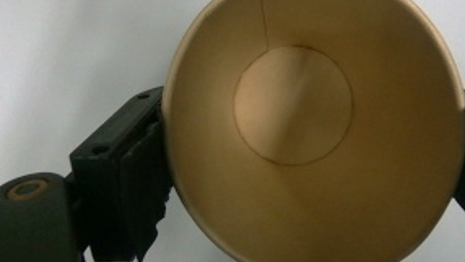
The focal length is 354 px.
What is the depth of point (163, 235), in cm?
16.5
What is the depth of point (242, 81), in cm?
15.6
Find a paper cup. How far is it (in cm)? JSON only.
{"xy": [314, 120], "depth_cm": 15.7}
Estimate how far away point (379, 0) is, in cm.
8.5
